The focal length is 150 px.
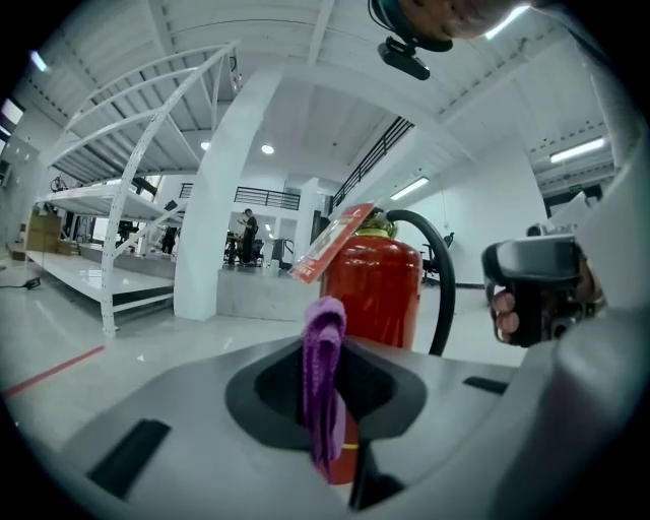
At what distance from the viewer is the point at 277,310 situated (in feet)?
3.227

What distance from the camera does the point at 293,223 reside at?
674.5 cm

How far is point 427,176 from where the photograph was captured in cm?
300.6

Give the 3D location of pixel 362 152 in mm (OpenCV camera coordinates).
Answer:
(1660, -4648, 5735)

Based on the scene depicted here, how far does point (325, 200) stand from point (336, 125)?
366.3cm

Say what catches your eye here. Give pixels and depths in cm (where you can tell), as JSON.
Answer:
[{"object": "extinguisher", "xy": [382, 296], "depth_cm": 13.8}, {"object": "cloth", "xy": [325, 376]}, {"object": "white pillar", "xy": [218, 223], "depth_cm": 87.3}]

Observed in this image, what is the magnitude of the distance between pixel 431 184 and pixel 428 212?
2.401 ft

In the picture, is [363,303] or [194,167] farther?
[194,167]

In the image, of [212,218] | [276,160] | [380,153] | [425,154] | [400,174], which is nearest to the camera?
[212,218]

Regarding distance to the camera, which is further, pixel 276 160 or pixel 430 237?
pixel 276 160

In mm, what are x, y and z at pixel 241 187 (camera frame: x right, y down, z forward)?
(-3562, -3159, 5814)

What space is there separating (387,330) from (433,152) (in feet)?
12.076

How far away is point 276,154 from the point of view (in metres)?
5.783

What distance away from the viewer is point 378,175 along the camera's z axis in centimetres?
322.0

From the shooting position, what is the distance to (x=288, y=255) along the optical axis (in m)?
4.991

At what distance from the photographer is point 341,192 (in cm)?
625.7

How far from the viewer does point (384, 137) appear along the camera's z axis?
3.127 meters

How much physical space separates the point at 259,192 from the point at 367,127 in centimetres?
507.6
